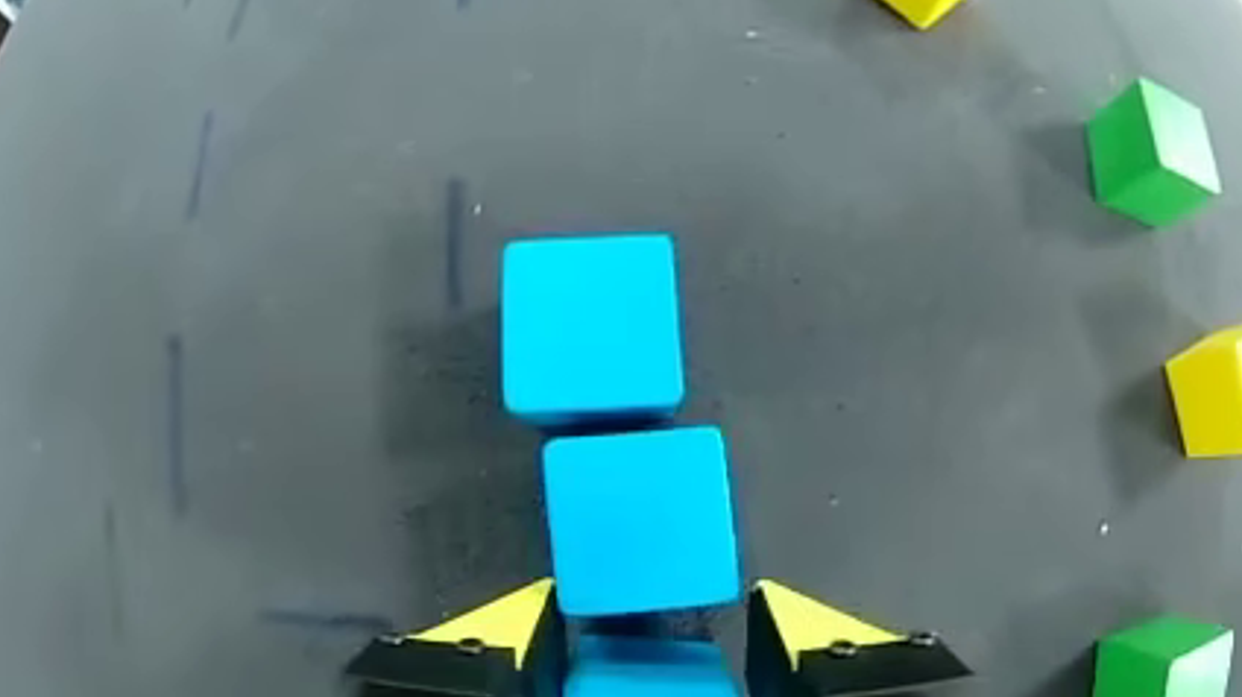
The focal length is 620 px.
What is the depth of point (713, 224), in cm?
13.8
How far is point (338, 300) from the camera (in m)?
0.132
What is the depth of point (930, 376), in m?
0.133
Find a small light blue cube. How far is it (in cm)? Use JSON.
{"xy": [642, 540], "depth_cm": 9.6}
